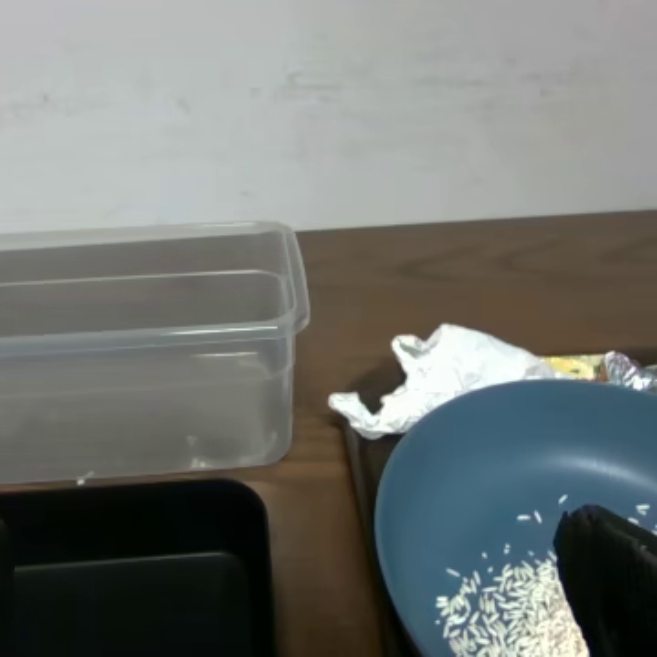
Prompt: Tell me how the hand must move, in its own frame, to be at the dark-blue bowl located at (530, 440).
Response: Right: 0.130 m, down: 0.117 m, forward: 0.183 m.

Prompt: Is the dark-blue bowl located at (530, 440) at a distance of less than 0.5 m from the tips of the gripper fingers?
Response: Yep.

